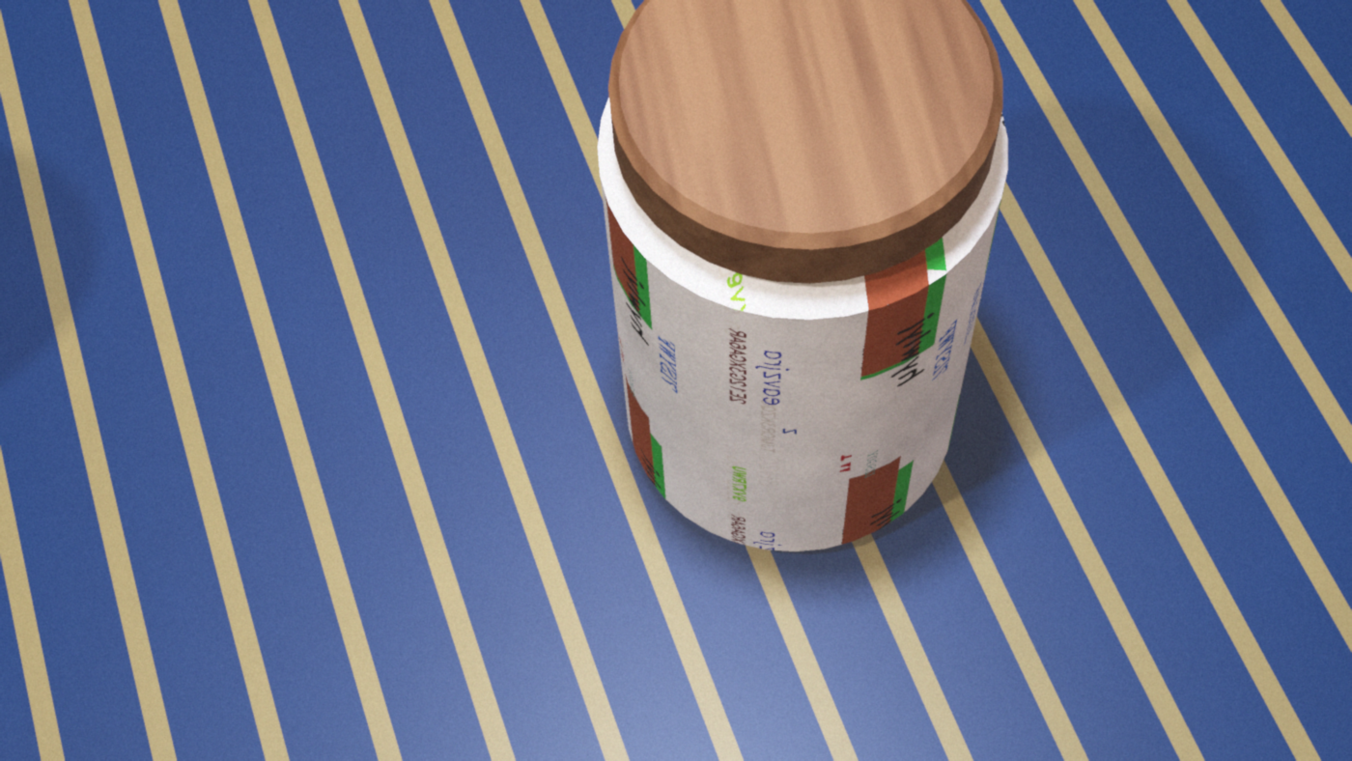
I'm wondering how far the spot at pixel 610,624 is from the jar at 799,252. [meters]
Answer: 0.132 metres
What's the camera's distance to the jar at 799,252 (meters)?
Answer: 0.323 metres
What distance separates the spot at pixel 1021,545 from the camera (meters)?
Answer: 0.431 metres
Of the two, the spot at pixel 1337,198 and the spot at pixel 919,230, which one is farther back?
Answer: The spot at pixel 1337,198
